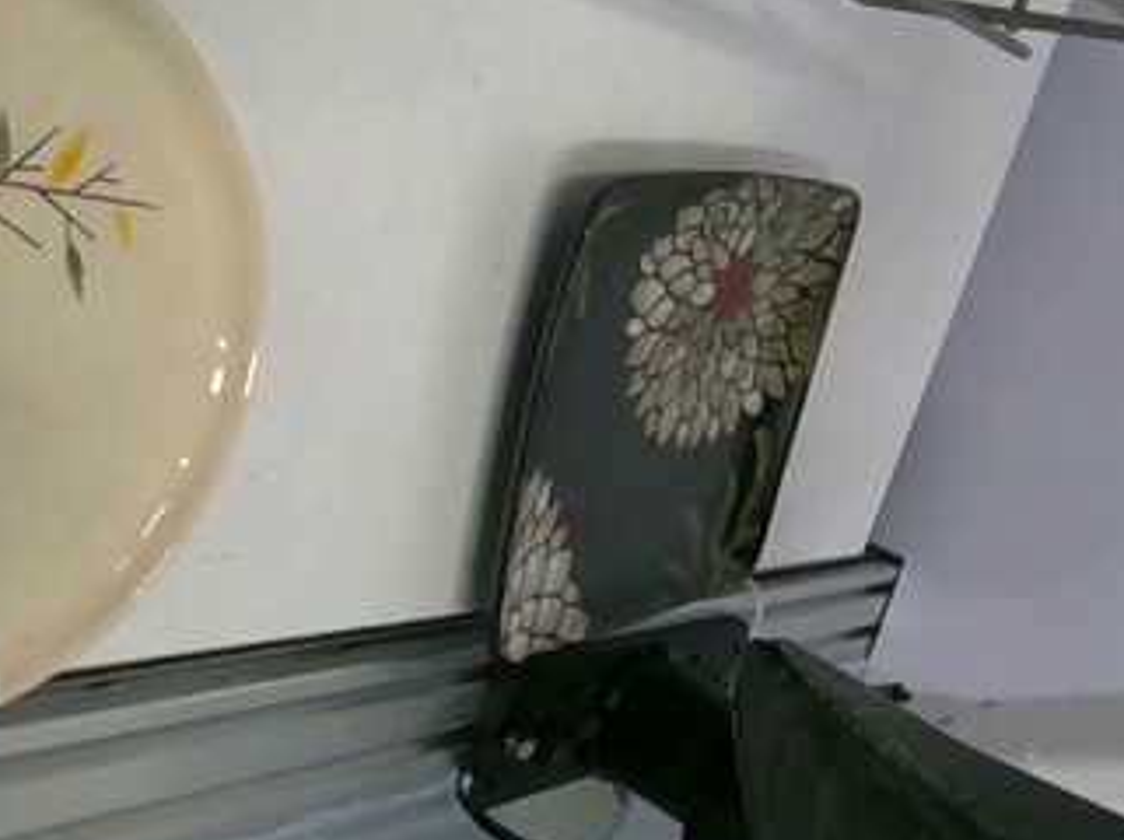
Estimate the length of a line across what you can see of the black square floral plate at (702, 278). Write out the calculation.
Actual span ≈ 19.4 cm
Edge pixels: (593, 634), (728, 178)
Span in pixels = sqrt((728 - 593)^2 + (634 - 178)^2) = 476 px
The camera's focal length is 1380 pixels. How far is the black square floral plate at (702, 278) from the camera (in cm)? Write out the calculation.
Distance = focal length * actual span / span in pixels = 1380 * 19.4 / 476 = 56.2 cm
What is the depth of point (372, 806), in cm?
54.4
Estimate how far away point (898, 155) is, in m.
0.648
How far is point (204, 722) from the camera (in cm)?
45.8
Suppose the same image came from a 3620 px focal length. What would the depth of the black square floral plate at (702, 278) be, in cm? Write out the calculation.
Distance = focal length * actual span / span in pixels = 3620 * 19.4 / 476 = 147.5 cm
